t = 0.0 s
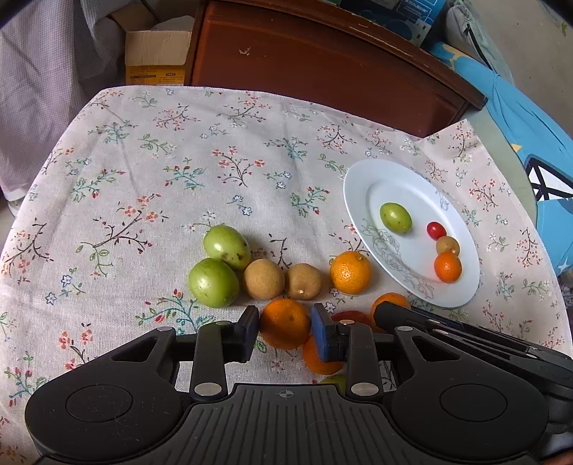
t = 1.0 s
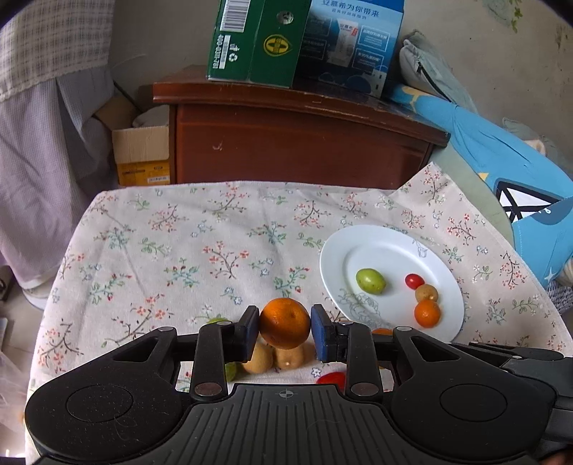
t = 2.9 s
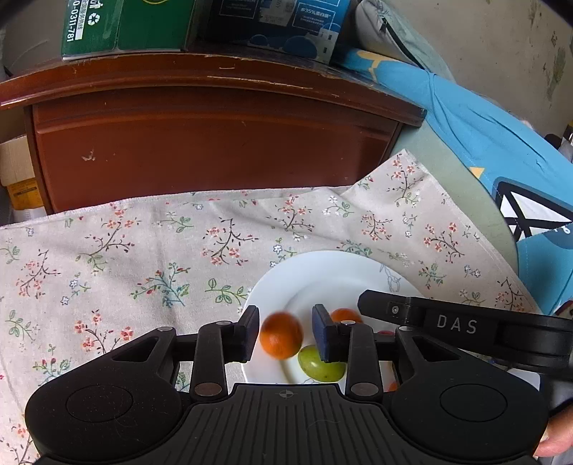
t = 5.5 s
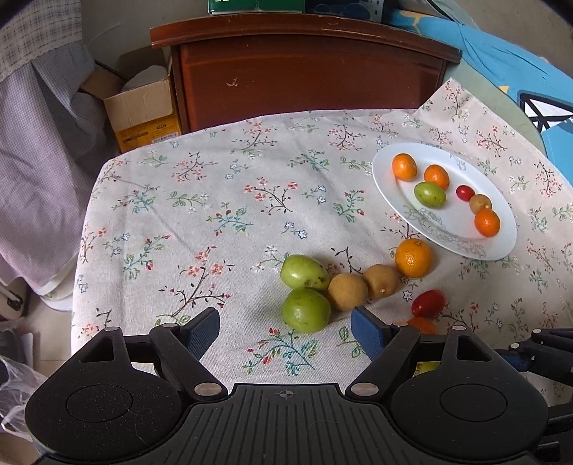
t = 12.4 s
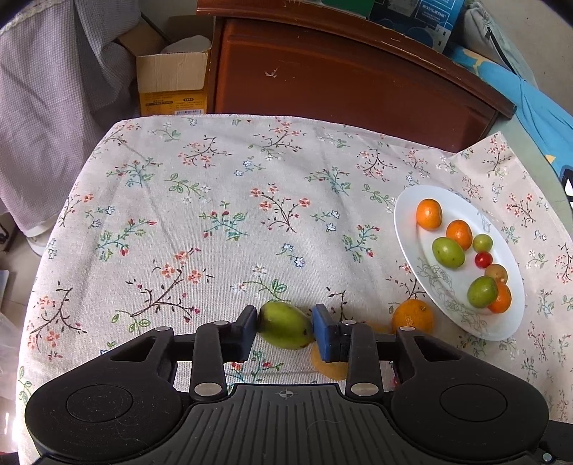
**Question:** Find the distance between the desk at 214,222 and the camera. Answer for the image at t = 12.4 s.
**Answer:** 21.3 centimetres

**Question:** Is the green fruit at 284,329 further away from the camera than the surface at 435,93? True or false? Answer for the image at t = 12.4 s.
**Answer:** false

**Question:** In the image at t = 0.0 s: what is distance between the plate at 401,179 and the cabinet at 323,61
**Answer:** 19.4 centimetres

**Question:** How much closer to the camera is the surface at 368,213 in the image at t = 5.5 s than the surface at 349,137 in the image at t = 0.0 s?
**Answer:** 8.0 centimetres

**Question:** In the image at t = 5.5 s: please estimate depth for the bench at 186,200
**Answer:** 25.8 centimetres

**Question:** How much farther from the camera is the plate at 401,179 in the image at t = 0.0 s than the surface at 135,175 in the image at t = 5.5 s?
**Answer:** 4.4 centimetres

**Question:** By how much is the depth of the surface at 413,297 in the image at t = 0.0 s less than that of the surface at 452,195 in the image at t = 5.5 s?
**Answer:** 5.5 centimetres

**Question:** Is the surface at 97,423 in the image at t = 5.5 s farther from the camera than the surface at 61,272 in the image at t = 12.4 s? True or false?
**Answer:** false

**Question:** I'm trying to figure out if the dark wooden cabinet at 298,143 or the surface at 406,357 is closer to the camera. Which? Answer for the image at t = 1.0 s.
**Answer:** the surface at 406,357

